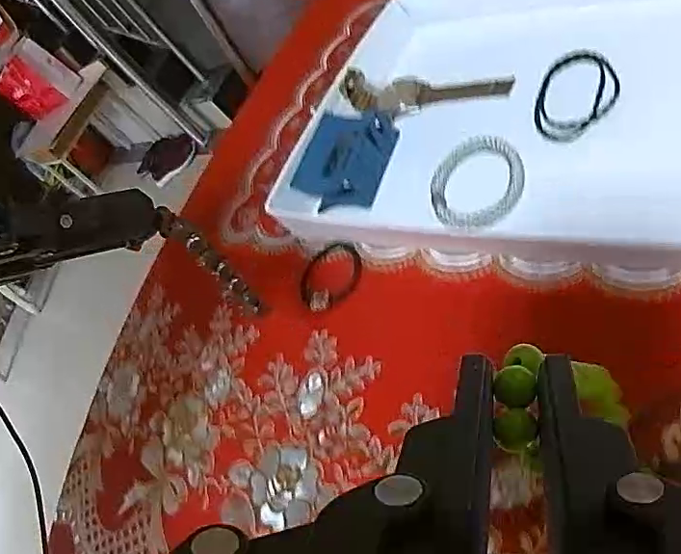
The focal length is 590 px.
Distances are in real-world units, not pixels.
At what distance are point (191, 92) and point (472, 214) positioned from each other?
2329mm

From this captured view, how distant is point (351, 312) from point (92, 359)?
2137 millimetres

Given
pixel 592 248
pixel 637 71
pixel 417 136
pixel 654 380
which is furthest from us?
pixel 417 136

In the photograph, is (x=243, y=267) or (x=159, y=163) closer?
(x=243, y=267)

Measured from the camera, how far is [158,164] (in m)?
2.641

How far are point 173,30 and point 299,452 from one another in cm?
231.4

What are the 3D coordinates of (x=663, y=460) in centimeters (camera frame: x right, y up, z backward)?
(11.8, -7.3, -19.5)

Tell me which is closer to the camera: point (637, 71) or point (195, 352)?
point (637, 71)

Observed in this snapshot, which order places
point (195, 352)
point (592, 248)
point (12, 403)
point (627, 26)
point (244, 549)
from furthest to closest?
point (12, 403)
point (195, 352)
point (627, 26)
point (592, 248)
point (244, 549)

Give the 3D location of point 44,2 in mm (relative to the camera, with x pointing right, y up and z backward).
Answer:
(-1513, 1220, -2398)

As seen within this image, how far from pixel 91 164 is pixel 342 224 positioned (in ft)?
10.607

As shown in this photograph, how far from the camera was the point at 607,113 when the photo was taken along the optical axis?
28.7cm

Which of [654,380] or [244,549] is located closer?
[244,549]

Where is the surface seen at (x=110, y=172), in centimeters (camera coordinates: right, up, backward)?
(-130.8, 53.2, -311.1)

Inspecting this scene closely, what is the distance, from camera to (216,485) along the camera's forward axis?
13.29 inches

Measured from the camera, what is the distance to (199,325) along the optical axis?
1.396ft

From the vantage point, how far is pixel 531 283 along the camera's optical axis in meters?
0.271

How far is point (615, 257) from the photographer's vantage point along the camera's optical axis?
0.234 metres

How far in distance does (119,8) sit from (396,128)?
217.2 centimetres

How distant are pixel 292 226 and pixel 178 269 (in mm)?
150

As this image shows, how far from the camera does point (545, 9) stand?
36.7 cm

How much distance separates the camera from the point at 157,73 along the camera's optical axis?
2.354 m

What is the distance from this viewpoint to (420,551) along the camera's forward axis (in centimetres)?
7.2
